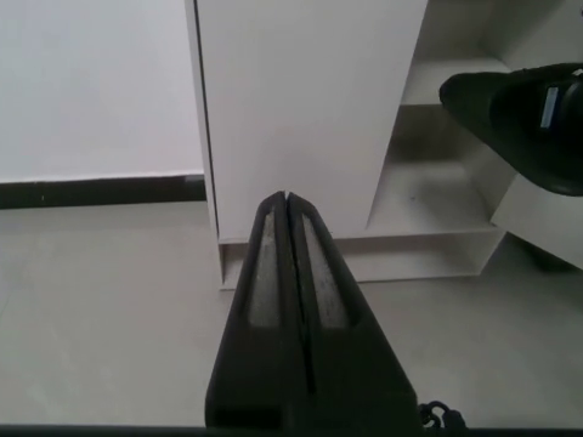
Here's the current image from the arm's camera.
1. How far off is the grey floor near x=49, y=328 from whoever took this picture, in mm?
638 millimeters
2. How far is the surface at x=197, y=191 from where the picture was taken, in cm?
84.2 centimeters
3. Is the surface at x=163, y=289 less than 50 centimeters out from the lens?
No
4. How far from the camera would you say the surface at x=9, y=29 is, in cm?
59.1 centimeters
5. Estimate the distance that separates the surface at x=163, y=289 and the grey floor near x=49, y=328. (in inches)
7.9 inches
